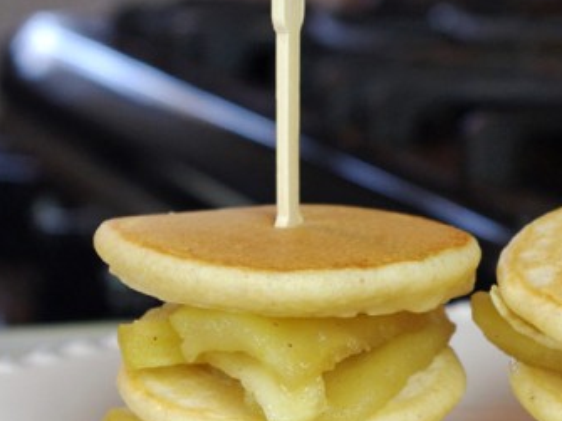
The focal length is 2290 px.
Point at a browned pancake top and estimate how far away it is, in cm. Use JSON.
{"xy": [297, 242], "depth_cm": 36.0}
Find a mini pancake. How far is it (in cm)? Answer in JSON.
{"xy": [292, 259], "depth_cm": 34.9}
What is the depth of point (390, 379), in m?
0.365
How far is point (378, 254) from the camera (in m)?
0.353
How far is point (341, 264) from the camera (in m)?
0.347
